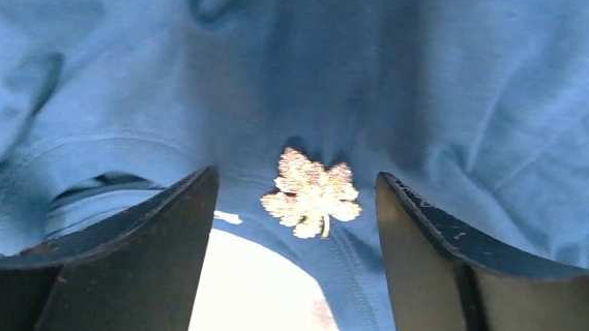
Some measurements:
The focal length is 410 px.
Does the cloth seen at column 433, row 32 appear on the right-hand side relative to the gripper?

Yes.

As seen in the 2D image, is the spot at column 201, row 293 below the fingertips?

Yes.

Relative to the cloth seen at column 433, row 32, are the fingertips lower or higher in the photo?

In the photo, the fingertips appear lower than the cloth seen at column 433, row 32.

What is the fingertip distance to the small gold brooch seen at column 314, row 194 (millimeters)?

The gap between the jaw tips and the small gold brooch seen at column 314, row 194 is about 25 mm.

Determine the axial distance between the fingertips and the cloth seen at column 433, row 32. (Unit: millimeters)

Projected onto the approach axis, the distance from the fingertips to the cloth seen at column 433, row 32 comes to 12 mm.

